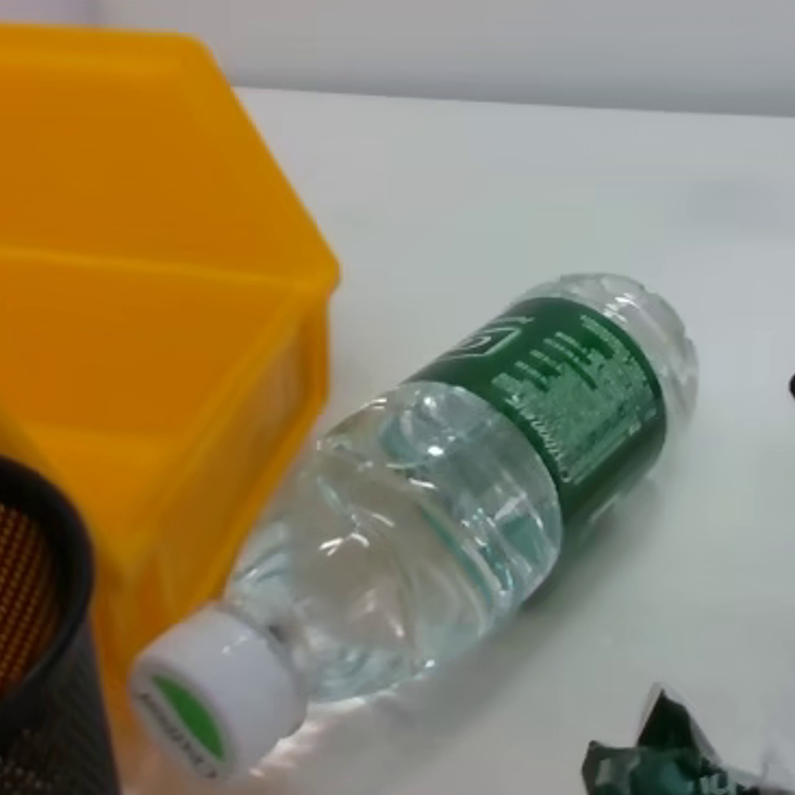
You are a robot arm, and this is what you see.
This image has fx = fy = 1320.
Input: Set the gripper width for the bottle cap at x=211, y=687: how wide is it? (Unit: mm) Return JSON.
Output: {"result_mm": 31}
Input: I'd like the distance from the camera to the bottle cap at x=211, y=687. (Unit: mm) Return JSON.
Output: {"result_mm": 252}
